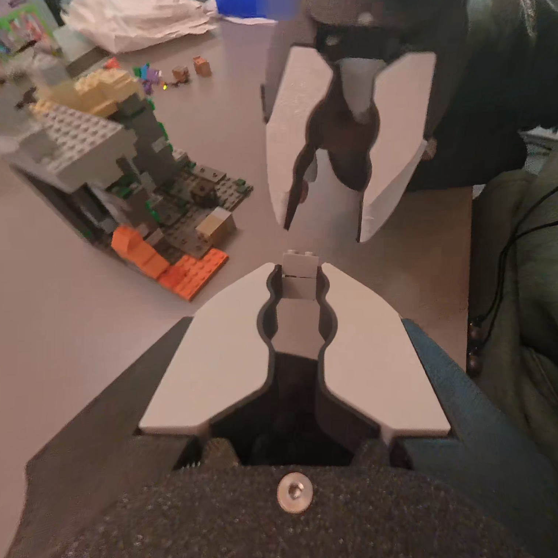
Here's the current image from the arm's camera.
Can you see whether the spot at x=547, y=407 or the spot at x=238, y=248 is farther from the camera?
spot at x=238, y=248
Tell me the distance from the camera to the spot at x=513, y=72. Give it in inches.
9.1
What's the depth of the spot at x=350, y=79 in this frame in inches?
7.4
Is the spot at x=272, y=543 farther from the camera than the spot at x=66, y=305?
No
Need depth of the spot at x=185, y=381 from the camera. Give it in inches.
2.9
